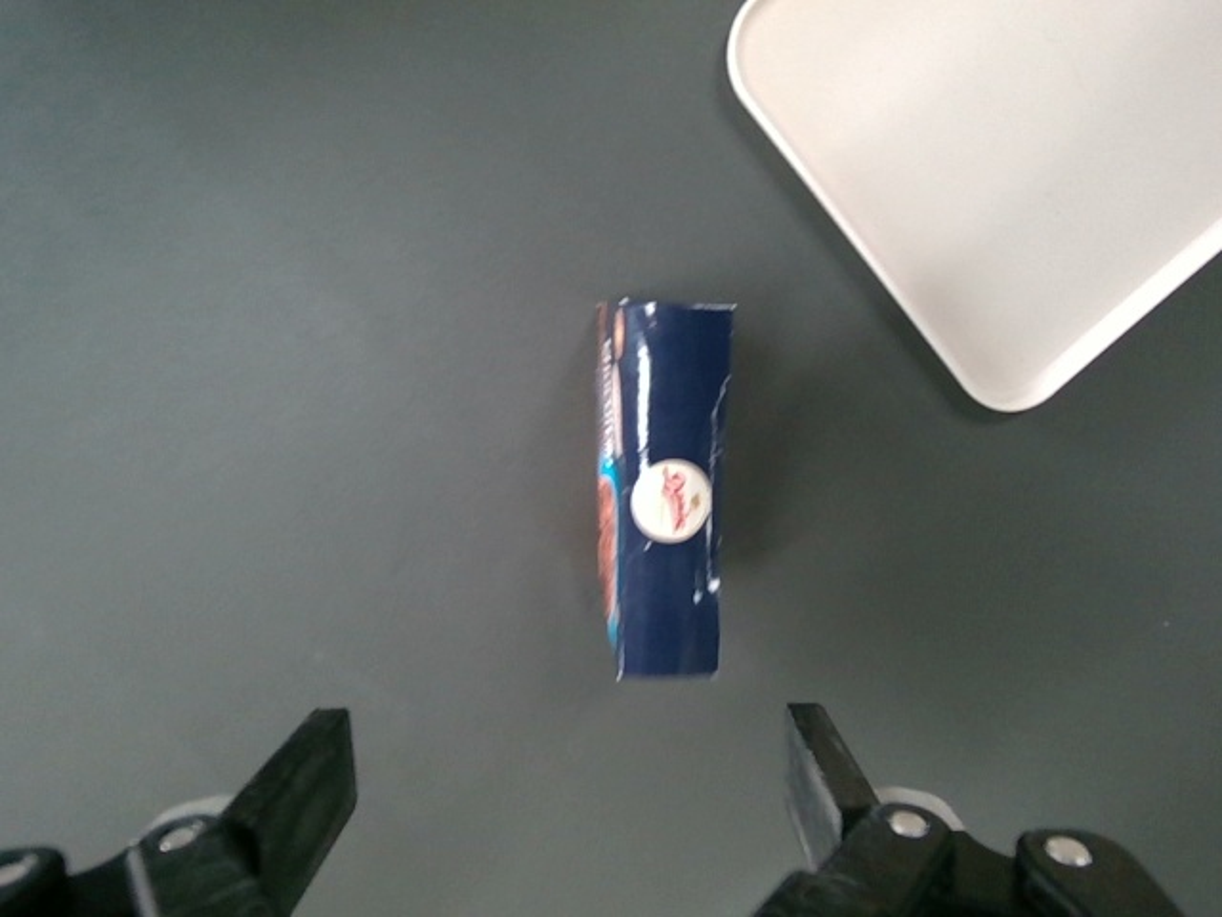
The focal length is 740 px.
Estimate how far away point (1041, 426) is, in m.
0.405
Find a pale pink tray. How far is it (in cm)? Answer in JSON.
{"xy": [993, 153], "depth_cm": 37.3}
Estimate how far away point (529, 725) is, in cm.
41.5
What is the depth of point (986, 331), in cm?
39.2
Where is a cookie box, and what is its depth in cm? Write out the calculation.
Pixel: (665, 488)
Endpoints: (665, 302), (665, 675)
Span in pixels = 675 - 302 = 373 px
Actual span ≈ 14.5 cm
Distance = focal length * actual span / span in pixels = 740 * 14.5 / 373 = 28.8 cm
